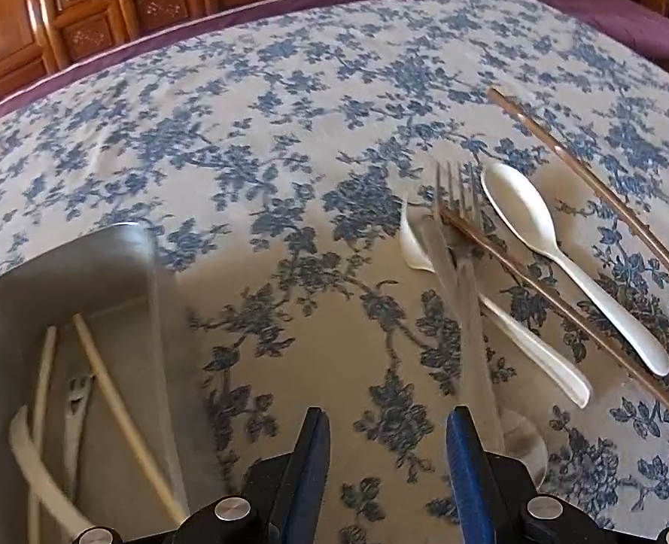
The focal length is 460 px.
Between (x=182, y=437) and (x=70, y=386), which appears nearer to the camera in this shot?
(x=182, y=437)

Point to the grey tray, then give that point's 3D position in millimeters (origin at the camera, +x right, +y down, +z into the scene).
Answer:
(15,320), at (-185, 24, 220)

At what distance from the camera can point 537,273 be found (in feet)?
0.761

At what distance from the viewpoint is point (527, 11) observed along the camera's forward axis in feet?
1.825

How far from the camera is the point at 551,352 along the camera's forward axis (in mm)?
187

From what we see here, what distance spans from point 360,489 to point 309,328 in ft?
0.276

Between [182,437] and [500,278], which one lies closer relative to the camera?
[182,437]

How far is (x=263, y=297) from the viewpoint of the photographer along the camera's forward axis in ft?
0.798

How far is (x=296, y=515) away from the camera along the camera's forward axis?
0.256 feet

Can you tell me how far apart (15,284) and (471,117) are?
33.9 cm

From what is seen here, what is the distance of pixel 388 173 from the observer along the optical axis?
0.995 ft

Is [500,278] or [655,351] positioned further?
[500,278]

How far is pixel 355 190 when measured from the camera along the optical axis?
29.4 cm

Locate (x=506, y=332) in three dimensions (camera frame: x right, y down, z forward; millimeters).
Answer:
(82, 28, 210)

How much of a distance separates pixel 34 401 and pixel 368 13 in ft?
1.907

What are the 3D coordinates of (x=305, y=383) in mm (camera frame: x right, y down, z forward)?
(-14, 50, 206)

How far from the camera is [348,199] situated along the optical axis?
286 millimetres

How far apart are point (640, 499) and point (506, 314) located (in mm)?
107
